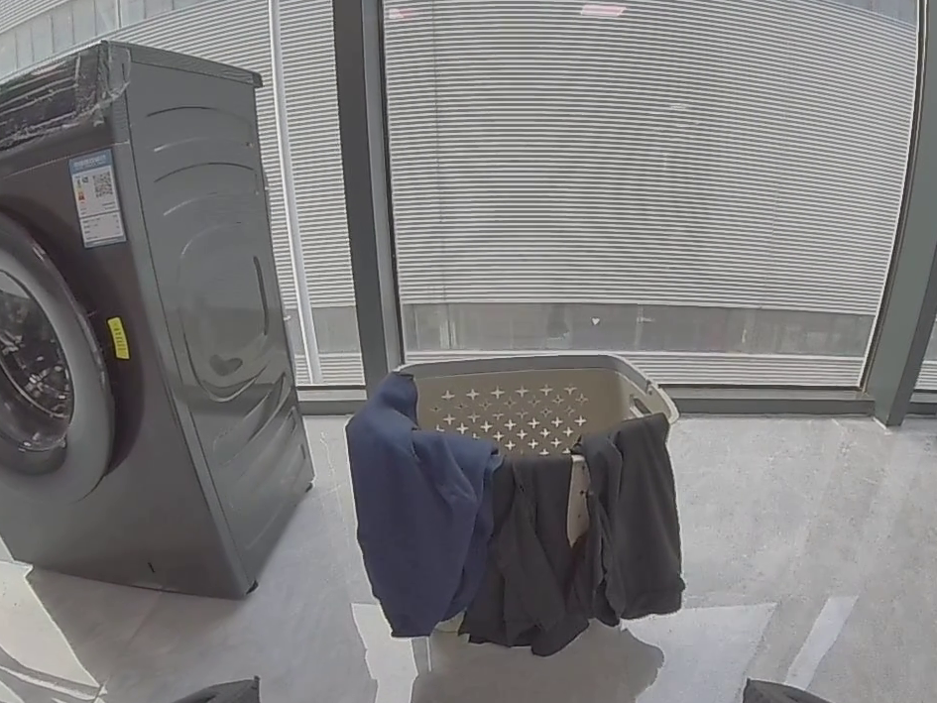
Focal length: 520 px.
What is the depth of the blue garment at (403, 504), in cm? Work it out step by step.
Physical size ≈ 15.6 cm
Opposite edges: (356, 510), (491, 495)
Apparent size = √((491 - 356)² + (510 - 495)²) = 136 px
Depth = focal length · physical size / apparent size = 520 · 15.6 / 136 = 59.6 cm
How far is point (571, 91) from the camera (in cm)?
108.6
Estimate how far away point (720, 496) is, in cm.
105.2
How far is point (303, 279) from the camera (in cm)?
130.0
